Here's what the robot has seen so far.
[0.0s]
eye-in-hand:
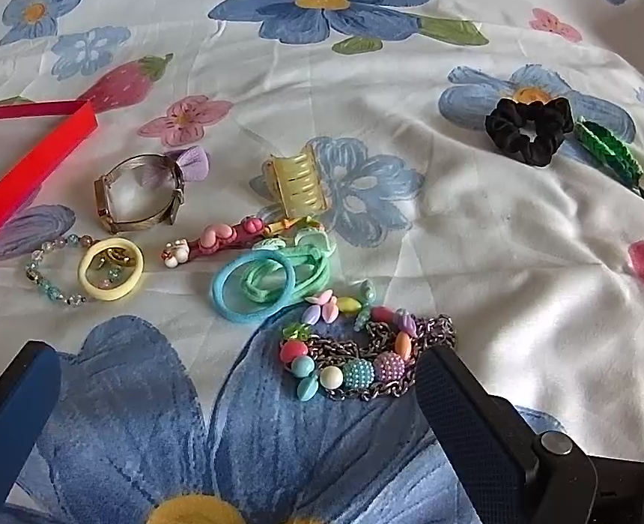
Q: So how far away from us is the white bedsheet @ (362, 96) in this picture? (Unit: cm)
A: 35.2 cm
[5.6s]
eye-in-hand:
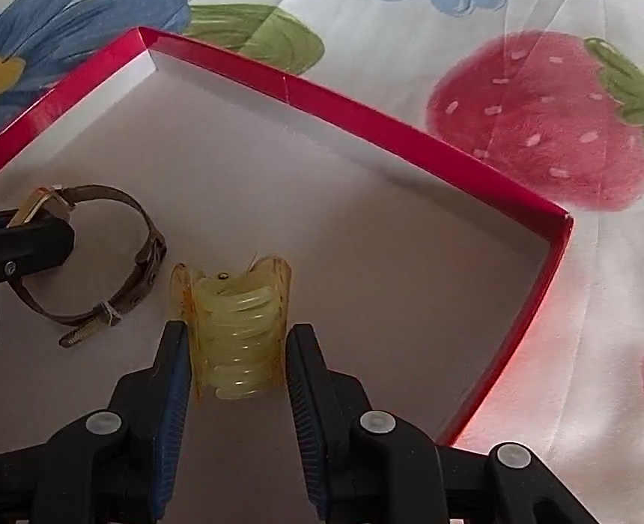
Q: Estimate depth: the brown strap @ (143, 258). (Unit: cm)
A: 15.1 cm
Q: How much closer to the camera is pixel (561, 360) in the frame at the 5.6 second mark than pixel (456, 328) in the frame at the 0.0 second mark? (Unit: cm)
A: 7.9 cm
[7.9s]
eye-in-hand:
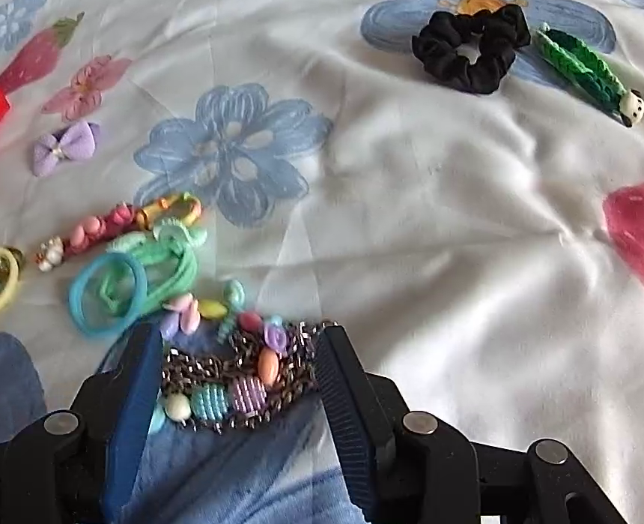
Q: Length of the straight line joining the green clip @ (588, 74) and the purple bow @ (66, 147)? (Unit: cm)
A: 32.4 cm
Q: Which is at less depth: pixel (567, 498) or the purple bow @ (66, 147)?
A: Pixel (567, 498)
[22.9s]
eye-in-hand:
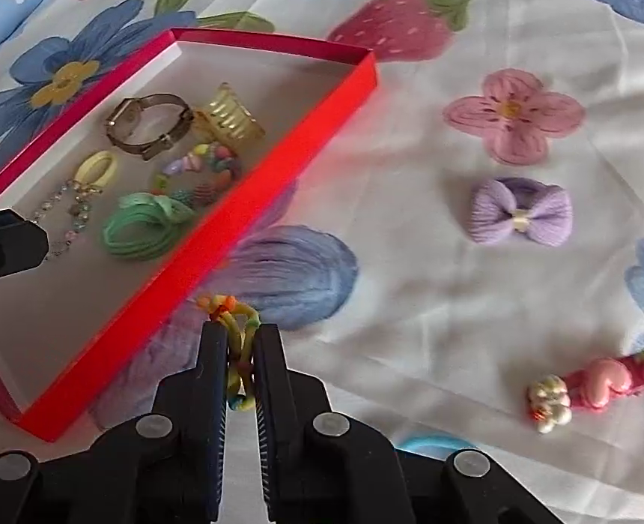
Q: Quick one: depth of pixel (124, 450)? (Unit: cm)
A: 6.5 cm
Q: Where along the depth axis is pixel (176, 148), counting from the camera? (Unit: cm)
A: 29.6 cm
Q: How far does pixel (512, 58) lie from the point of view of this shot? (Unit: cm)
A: 26.6 cm
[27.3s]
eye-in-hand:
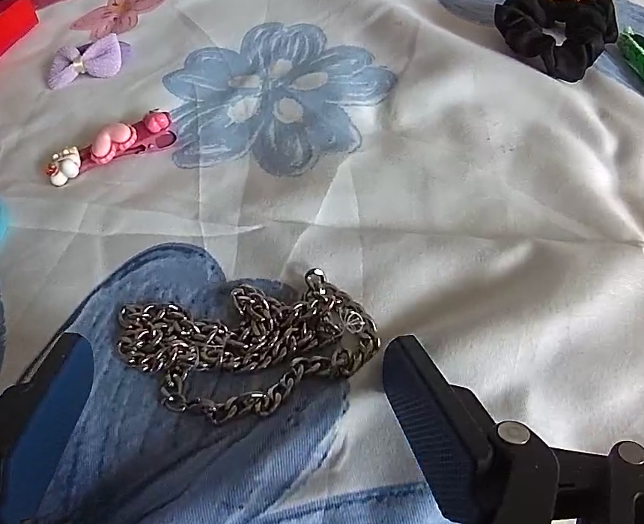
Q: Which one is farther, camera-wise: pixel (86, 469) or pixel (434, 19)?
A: Pixel (434, 19)
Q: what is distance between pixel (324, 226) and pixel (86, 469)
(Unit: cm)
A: 10.6 cm
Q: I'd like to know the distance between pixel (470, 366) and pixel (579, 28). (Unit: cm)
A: 18.2 cm
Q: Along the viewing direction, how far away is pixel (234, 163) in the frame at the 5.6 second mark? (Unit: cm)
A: 17.5 cm
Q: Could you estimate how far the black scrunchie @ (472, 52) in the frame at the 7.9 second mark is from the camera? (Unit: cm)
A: 24.3 cm
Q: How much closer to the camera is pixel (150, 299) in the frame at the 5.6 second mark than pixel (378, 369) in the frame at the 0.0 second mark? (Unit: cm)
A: 4.1 cm
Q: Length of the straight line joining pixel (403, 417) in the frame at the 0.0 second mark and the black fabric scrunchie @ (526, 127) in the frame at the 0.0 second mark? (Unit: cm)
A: 25.0 cm
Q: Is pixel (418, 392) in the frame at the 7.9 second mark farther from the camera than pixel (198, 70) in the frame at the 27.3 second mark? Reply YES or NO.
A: NO
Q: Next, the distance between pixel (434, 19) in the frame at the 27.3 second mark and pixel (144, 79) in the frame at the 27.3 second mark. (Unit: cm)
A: 16.0 cm
